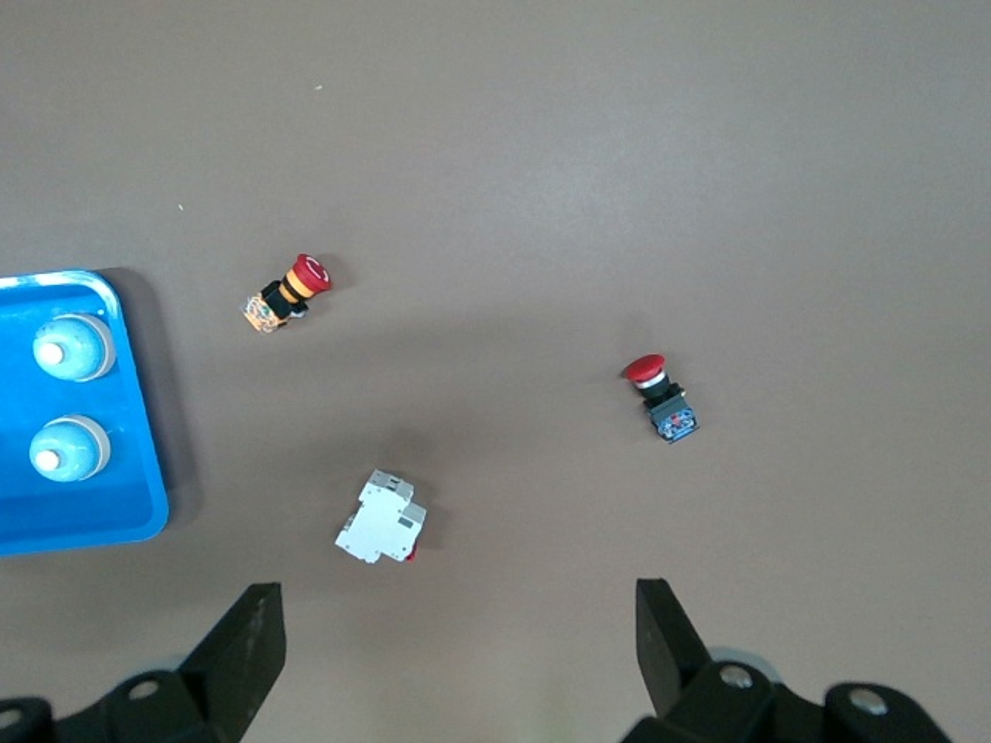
Ignoring sideways offset, the white breaker is ahead of the fingertips along the gripper's axis by 0.39m.
The lateral correction needed for the white breaker is to the left.
